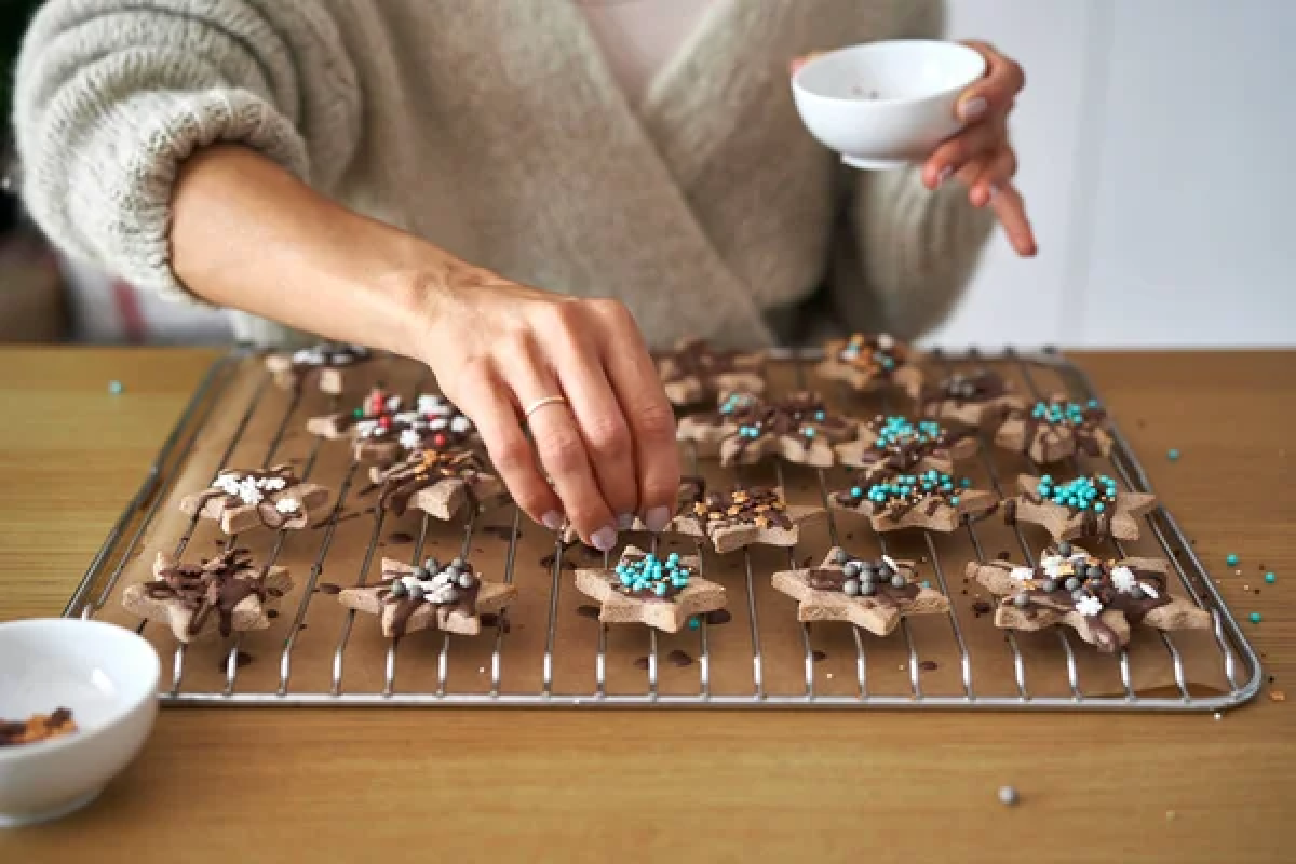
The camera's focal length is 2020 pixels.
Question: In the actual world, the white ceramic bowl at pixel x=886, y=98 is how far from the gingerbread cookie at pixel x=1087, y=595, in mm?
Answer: Approx. 285 mm

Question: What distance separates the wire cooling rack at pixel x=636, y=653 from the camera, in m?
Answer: Approx. 0.772 m

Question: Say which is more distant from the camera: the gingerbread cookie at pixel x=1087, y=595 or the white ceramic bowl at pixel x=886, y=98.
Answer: The white ceramic bowl

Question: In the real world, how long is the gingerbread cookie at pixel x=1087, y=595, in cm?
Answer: Approx. 9.3 cm

